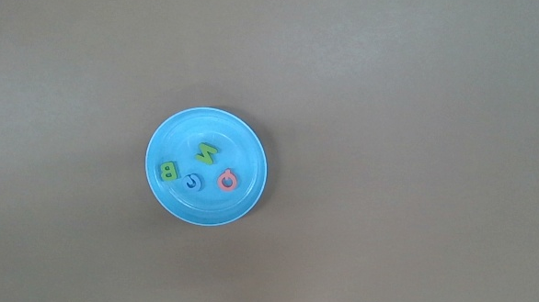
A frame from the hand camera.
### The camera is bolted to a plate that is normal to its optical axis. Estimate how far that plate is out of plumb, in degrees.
79 degrees

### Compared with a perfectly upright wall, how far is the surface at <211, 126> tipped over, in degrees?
80 degrees

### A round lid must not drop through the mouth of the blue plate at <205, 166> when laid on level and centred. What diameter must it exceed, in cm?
18.7cm

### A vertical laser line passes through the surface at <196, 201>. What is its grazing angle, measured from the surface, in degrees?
80 degrees

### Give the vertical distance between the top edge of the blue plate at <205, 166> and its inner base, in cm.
1.9cm

